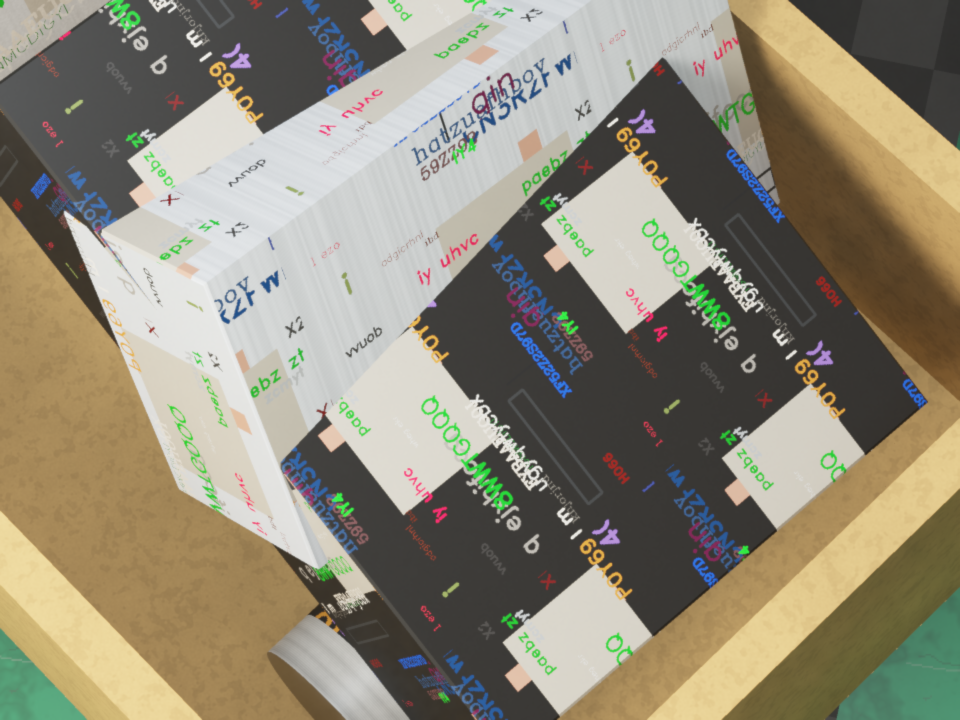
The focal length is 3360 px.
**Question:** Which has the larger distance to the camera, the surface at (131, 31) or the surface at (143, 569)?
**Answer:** Farther: the surface at (143, 569)

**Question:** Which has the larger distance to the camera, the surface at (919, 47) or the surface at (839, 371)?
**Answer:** Farther: the surface at (919, 47)

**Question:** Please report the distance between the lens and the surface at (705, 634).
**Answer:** Estimated at 966 millimeters.

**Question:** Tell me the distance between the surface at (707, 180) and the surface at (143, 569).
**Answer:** Around 218 millimeters.

